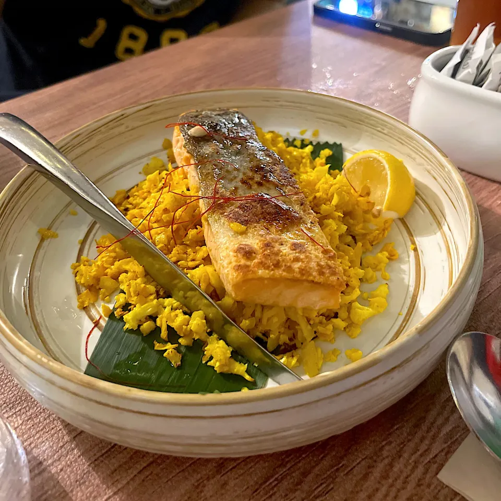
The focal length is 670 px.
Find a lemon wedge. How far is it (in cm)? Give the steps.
Position in the image: (381, 182)
Edge pixels: (353, 155), (409, 208)
Size in pixels = sqrt((409 - 353)^2 + (208 - 155)^2) = 77 px
Actual size ≈ 4.5 cm
Distance from the camera = focal length * actual size / size in pixels = 670 * 4.5 / 77 = 39.2 cm
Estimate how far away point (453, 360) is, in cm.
30.3
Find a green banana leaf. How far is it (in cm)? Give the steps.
Position in the image: (155, 368)
Edge pixels: (94, 349), (263, 385)
Size in pixels = sqrt((263 - 94)^2 + (385 - 349)^2) = 173 px
Actual size ≈ 8.3 cm
Distance from the camera = focal length * actual size / size in pixels = 670 * 8.3 / 173 = 32.1 cm
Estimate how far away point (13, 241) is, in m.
0.371
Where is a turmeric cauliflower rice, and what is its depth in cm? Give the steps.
Position in the image: (197, 265)
Edge pixels: (71, 267), (397, 254)
Size in pixels = sqrt((397 - 71)^2 + (267 - 254)^2) = 326 px
Actual size ≈ 17.6 cm
Distance from the camera = focal length * actual size / size in pixels = 670 * 17.6 / 326 = 36.2 cm
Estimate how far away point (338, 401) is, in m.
0.272
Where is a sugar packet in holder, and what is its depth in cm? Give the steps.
Position in the image: (477, 57)
Edge pixels: (464, 82), (494, 24)
Size in pixels = sqrt((494 - 464)^2 + (82 - 24)^2) = 65 px
Actual size ≈ 4.0 cm
Distance from the camera = focal length * actual size / size in pixels = 670 * 4.0 / 65 = 41.2 cm
